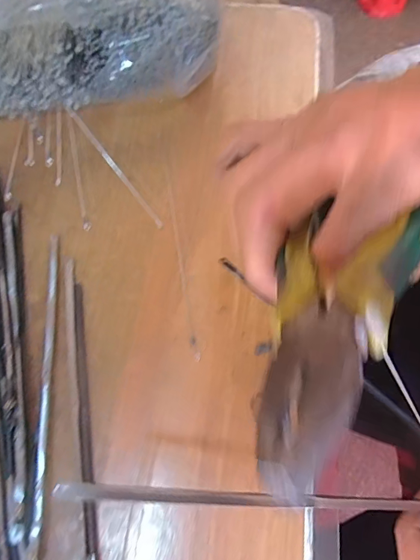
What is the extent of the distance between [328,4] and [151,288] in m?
1.552

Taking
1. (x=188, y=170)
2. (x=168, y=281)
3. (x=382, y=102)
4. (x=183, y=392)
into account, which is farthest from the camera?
(x=188, y=170)

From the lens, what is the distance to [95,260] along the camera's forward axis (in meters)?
0.249

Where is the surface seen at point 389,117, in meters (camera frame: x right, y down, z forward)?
(0.054, -0.049, 0.115)

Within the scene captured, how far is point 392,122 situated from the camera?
114 mm

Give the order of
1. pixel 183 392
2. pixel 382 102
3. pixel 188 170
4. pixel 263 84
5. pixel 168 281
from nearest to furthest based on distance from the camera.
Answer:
pixel 382 102 → pixel 183 392 → pixel 168 281 → pixel 188 170 → pixel 263 84

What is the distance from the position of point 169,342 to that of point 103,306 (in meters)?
0.048

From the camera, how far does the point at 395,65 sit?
46.9 centimetres

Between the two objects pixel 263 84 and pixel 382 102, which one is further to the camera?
pixel 263 84

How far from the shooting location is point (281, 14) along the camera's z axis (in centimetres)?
33.0

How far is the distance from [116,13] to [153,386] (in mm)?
229

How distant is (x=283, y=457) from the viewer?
76mm

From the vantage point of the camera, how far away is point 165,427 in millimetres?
208

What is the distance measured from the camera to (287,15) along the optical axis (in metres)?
0.329

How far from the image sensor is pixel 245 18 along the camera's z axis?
1.087 ft

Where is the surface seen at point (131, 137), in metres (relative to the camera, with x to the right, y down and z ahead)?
(-0.059, -0.107, 0.285)

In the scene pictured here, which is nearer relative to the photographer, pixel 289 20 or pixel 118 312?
pixel 118 312

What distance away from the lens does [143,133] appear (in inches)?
11.24

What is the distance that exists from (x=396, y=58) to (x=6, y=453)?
0.564 m

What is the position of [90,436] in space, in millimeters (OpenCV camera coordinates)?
(-65, 85, 206)

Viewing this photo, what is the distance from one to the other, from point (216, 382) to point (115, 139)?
0.194 m

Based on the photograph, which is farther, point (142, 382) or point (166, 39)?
point (166, 39)

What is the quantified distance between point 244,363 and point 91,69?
0.724ft
